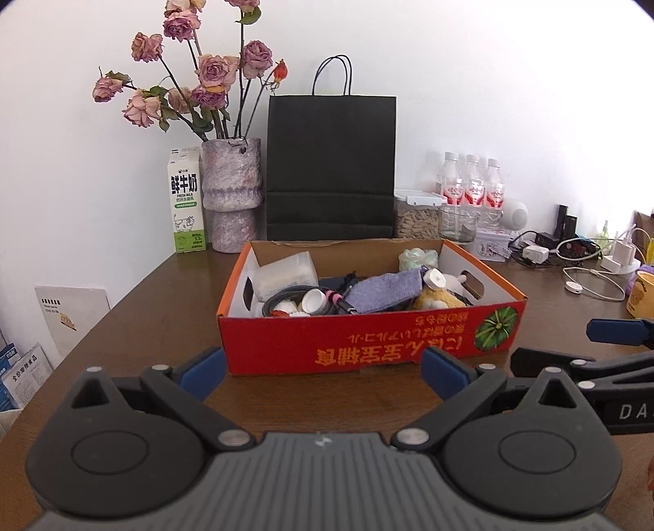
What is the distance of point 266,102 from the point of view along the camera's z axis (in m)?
0.611

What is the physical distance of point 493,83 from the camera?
0.588 m

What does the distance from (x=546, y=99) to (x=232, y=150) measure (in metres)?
0.853

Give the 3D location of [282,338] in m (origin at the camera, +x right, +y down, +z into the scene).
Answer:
(-0.037, 0.058, 0.268)

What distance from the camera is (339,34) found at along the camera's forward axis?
553 mm

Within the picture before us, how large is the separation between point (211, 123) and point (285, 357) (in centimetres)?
49.4

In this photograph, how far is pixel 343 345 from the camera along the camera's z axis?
279 millimetres

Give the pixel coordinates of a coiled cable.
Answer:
[286,296]

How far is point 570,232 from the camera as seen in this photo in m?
0.679

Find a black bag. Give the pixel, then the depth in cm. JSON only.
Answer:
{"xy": [331, 168], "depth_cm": 57.6}

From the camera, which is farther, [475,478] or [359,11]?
[359,11]

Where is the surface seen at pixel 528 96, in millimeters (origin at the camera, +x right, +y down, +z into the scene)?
(559, -486, 592)

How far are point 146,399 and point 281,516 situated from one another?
6.5 centimetres

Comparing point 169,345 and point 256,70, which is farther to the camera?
point 256,70

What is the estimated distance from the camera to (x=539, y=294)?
45.9 centimetres

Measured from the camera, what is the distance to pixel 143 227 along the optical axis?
723 mm

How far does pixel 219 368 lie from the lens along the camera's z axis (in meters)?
0.127

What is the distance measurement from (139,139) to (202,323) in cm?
57.9

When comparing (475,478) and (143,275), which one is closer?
(475,478)
